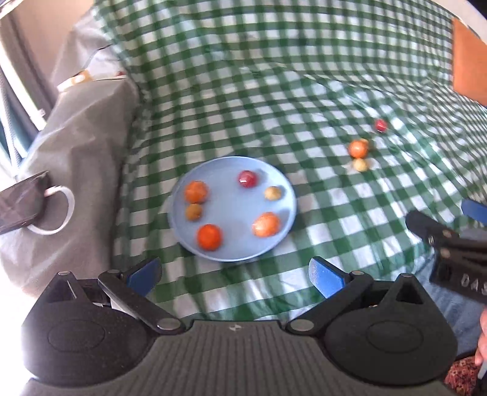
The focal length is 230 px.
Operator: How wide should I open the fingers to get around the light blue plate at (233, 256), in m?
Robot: 0.198 meters
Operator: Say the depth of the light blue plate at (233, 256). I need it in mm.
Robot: 317 millimeters
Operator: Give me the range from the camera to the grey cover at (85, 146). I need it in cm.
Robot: 30.0 centimeters
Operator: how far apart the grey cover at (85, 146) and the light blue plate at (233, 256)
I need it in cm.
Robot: 29.3 centimeters
